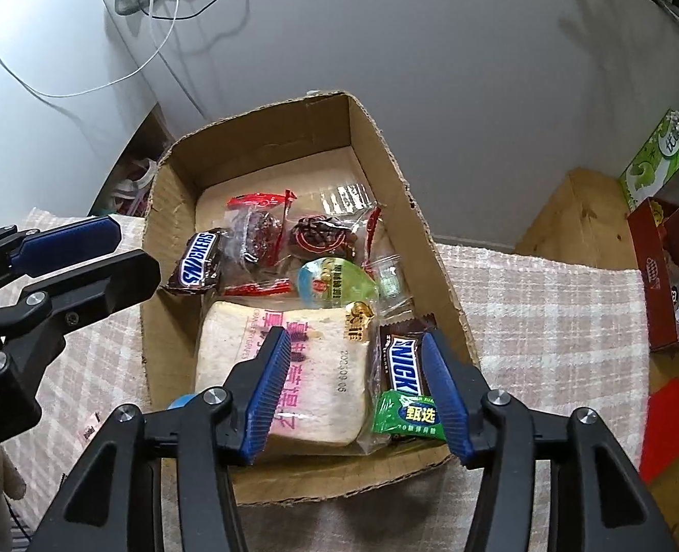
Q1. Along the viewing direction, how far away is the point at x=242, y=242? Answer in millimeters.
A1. 209 millimeters from the camera.

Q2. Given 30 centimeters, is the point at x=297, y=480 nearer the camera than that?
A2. Yep

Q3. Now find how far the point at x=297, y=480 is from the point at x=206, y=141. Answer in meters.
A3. Roughly 0.254 meters.

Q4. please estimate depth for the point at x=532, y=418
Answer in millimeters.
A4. It's 65 millimeters away.

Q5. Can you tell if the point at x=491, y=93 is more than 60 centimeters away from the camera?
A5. Nope

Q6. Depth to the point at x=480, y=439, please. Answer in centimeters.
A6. I'd estimate 6.5 centimeters.

